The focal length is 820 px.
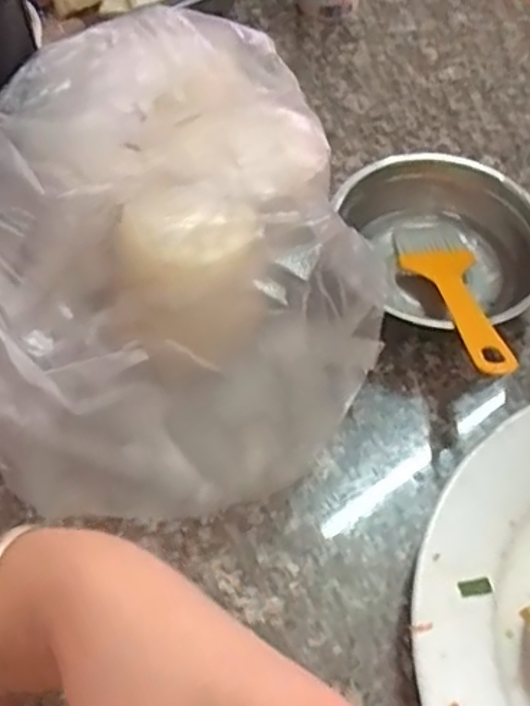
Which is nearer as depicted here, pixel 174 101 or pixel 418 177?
pixel 174 101

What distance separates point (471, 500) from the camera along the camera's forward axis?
36.4cm

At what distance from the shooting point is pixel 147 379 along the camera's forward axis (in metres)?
0.363

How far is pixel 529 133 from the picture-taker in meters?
0.532

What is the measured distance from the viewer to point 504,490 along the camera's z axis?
1.216 ft

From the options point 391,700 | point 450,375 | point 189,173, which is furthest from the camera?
point 450,375

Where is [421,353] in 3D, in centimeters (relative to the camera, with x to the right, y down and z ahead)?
(8.3, 0.0, 43.1)

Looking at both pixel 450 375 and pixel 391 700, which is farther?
pixel 450 375

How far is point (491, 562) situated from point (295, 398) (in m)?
0.117

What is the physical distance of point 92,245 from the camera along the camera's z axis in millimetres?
374

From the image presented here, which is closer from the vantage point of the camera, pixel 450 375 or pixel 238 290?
pixel 238 290

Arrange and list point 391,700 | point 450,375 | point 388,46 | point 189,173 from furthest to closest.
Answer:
point 388,46 > point 450,375 > point 189,173 > point 391,700

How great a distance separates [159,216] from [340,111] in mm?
216

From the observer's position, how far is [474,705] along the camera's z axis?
314 mm

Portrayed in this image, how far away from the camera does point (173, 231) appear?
37.5 cm

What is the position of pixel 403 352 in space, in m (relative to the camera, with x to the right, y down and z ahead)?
(0.074, -0.001, 0.431)

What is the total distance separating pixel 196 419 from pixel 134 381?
4.5 centimetres

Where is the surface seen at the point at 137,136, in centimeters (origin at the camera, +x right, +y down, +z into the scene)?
(-6.0, -10.2, 38.3)

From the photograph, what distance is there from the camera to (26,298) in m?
0.375

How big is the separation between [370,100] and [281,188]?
0.186 meters

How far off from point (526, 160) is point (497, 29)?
14.1cm

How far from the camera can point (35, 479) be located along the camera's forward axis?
35.9 centimetres
